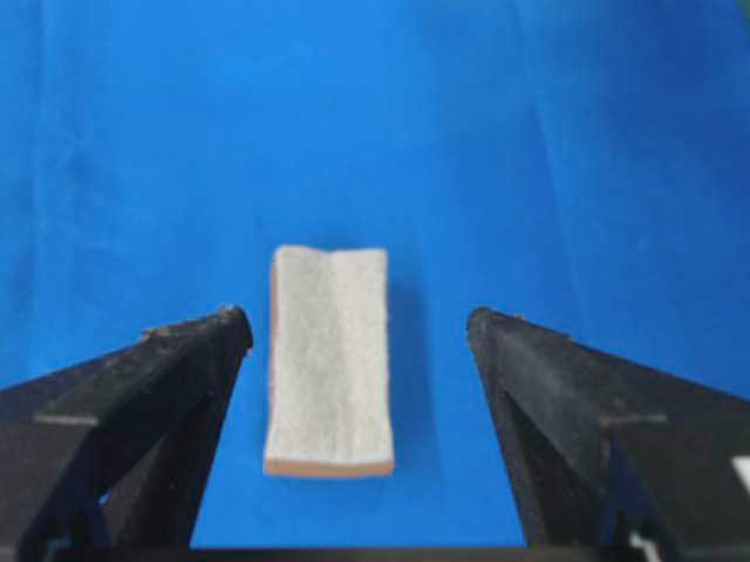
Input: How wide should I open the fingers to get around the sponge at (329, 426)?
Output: Roughly 5.4 centimeters.
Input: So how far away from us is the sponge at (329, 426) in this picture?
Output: Roughly 33.8 centimeters.
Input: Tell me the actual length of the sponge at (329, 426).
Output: Roughly 11.0 centimeters.
